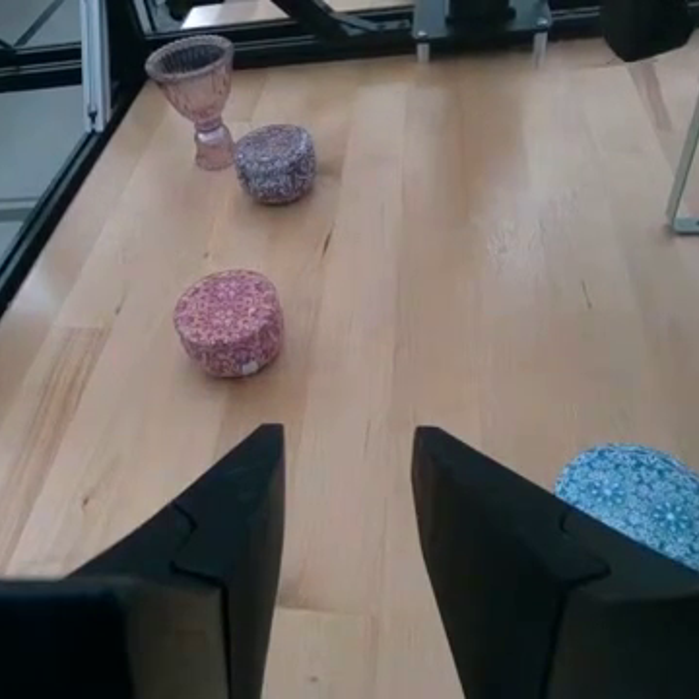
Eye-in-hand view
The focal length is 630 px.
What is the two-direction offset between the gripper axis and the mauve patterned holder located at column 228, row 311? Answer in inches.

It's 2.0 inches left and 2.1 inches down in the gripper's frame.

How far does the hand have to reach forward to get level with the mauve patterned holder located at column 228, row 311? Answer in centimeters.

25.0 centimeters.

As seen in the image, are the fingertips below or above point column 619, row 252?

In the image, the fingertips are below point column 619, row 252.

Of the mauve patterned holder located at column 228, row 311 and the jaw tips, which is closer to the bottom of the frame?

The jaw tips are closer to the bottom edge than the mauve patterned holder located at column 228, row 311.

